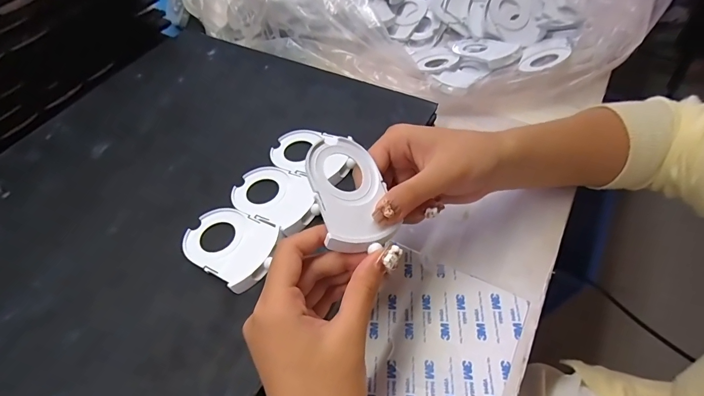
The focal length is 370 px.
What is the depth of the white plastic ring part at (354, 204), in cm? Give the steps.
Endpoints: (325, 133), (366, 251)
Physical size ≈ 8.2 cm
Size in the image = √((366 − 325)² + (251 − 133)²) = 125 px
Distance = focal length × physical size ÷ size in the image = 370 × 8.2 ÷ 125 = 24.3 cm
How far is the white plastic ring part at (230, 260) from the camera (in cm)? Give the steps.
Endpoints: (199, 219), (268, 269)
Physical size ≈ 6.7 cm
Size in the image = √((268 − 199)² + (269 − 219)²) = 85 px
Distance = focal length × physical size ÷ size in the image = 370 × 6.7 ÷ 85 = 29.2 cm
